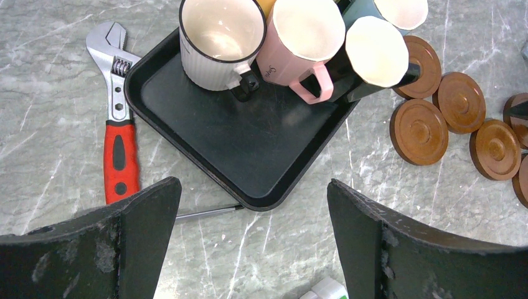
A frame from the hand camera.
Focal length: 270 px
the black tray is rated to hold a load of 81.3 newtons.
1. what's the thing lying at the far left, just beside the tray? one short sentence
it's an adjustable wrench with a red and black handle.
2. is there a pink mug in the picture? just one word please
yes
3. Operator check: the red-handled wrench at <119, 143> left or right of TCP?
left
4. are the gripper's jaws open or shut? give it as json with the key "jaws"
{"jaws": "open"}
5. How far to go forward till I'm level with the red-handled wrench at <119, 143>? Answer in cm. Number only.
11.7
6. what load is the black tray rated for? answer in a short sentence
the black tray is rated for 81.3 newtons.
